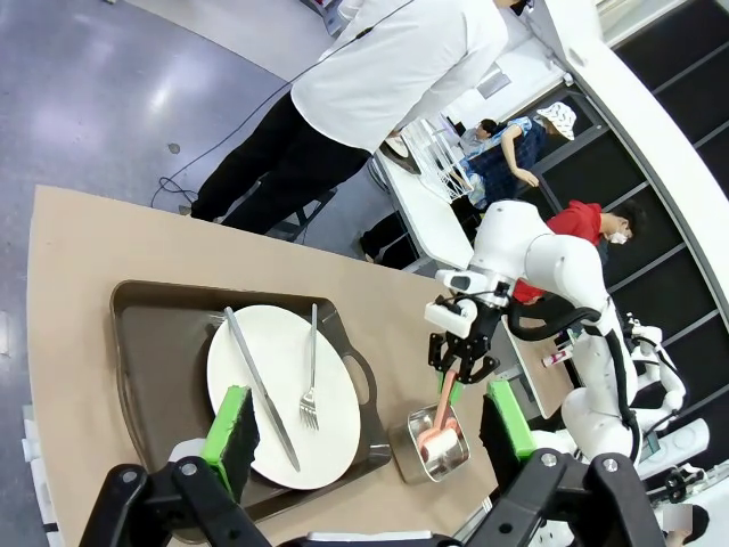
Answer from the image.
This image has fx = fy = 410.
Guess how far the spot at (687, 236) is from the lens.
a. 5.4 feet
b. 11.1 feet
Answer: b. 11.1 feet
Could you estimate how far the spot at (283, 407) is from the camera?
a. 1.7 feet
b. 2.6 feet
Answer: a. 1.7 feet
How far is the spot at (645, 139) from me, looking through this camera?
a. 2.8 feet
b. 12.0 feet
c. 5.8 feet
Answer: b. 12.0 feet
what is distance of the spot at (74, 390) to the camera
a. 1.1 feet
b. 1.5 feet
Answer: a. 1.1 feet
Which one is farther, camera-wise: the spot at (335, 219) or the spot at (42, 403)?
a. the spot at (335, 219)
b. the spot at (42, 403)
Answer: a. the spot at (335, 219)
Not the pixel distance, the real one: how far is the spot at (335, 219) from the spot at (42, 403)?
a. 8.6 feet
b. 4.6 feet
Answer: a. 8.6 feet
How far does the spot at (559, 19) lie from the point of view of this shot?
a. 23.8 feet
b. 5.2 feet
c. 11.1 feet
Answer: c. 11.1 feet
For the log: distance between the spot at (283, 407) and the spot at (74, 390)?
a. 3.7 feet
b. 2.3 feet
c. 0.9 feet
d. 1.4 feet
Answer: c. 0.9 feet
